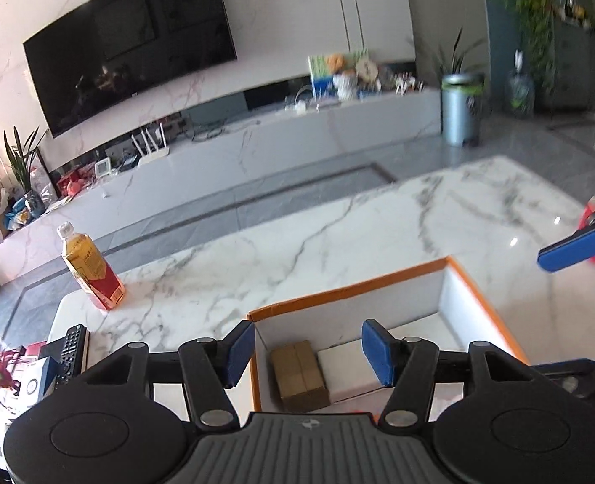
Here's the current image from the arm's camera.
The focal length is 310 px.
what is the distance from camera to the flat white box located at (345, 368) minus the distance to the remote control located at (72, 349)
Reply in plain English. Approximately -3.4 inches.
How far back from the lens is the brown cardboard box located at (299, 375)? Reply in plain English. The brown cardboard box located at (299, 375) sits about 10.9 inches away.
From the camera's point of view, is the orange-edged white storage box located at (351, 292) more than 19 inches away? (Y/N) N
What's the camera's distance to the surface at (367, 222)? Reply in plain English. About 21.8 inches from the camera.
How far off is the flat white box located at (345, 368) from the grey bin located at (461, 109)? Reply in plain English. Best guess: 73.3 inches.
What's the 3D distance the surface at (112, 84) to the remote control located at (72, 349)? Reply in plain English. About 61.9 inches.
